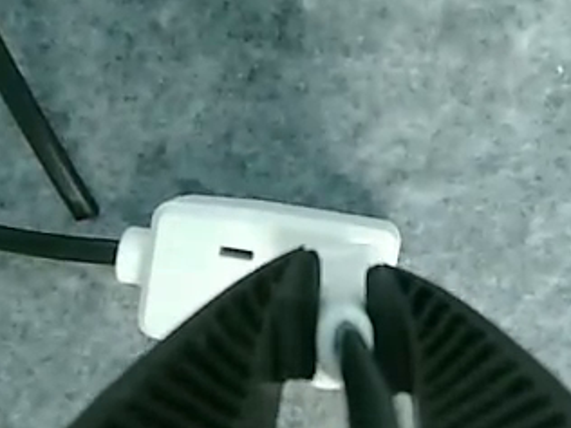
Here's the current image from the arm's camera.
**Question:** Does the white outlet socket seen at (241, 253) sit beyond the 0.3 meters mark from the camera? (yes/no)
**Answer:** no

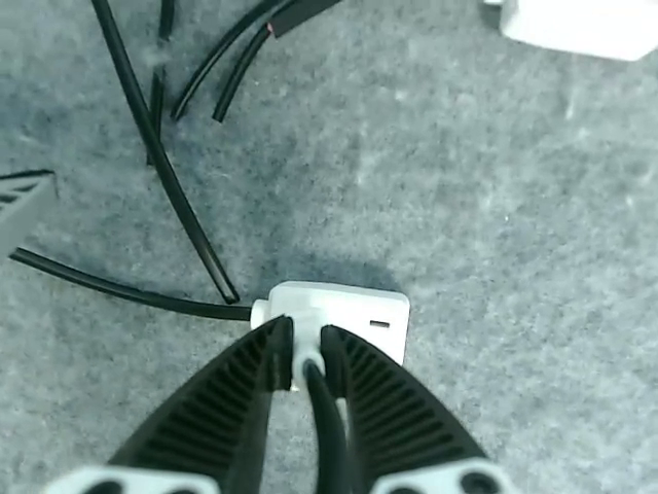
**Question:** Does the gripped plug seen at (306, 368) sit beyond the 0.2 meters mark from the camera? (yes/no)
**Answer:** no

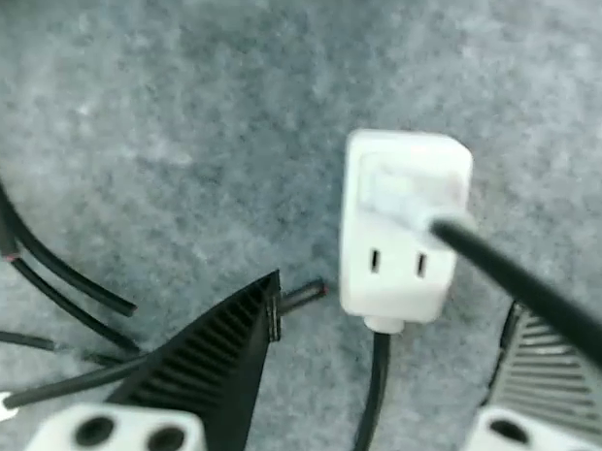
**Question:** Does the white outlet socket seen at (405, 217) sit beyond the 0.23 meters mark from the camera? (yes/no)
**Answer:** no

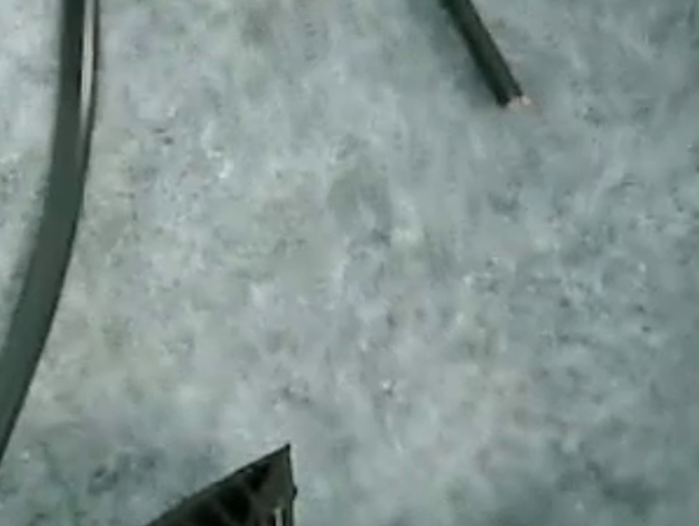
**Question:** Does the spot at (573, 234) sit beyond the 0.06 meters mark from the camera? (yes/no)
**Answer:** yes

